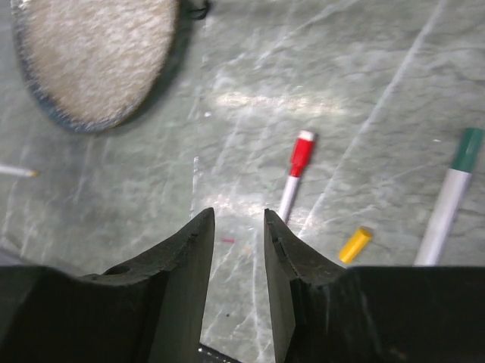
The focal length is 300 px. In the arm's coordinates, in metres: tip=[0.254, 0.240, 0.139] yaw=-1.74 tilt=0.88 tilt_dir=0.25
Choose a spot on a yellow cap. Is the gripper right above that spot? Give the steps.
Yellow cap: pixel (362, 236)
Going straight down, the gripper lands at: (308, 187)
Gap right in the picture ~ 0.048 m
Gap up in the picture ~ -0.035 m
Picture right, in the arm's axes = (cos(yaw), sin(yaw)) = (cos(-1.74), sin(-1.74)) = (-0.168, -0.986)
Picture up, in the arm's axes = (-sin(yaw), cos(yaw)) = (0.986, -0.168)
Move = gap right * picture right + gap up * picture up = 0.048 * (-0.168, -0.986) + (-0.035) * (0.986, -0.168) = (-0.043, -0.041) m
Target = tip + move = (0.254, 0.240) + (-0.043, -0.041) = (0.211, 0.199) m
Distance to move = sqrt((-0.043)**2 + (-0.041)**2) = 0.059 m
Lined up (within 0.02 m)? 0.059 >= 0.02, so no
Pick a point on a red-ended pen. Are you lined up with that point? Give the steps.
Red-ended pen: pixel (301, 151)
Going straight down, the gripper lands at: (308, 187)
Gap right in the picture ~ -0.002 m
Gap up in the picture ~ 0.032 m
Picture right, in the arm's axes = (cos(yaw), sin(yaw)) = (cos(-1.74), sin(-1.74)) = (-0.168, -0.986)
Picture up, in the arm's axes = (-sin(yaw), cos(yaw)) = (0.986, -0.168)
Move = gap right * picture right + gap up * picture up = -0.002 * (-0.168, -0.986) + 0.032 * (0.986, -0.168) = (0.032, -0.003) m
Target = tip + move = (0.254, 0.240) + (0.032, -0.003) = (0.286, 0.237) m
Distance to move = sqrt(0.032**2 + (-0.003)**2) = 0.032 m
Lined up (within 0.02 m)? 0.032 >= 0.02, so no
